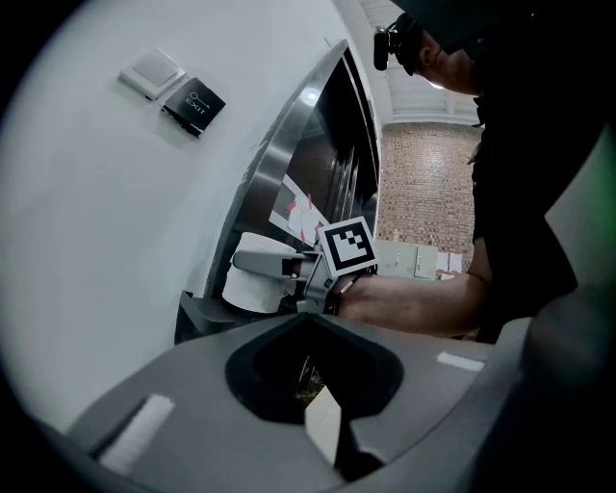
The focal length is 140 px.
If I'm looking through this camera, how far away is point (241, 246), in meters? 0.18m
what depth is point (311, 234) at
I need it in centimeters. 40cm
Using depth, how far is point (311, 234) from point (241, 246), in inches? 9in
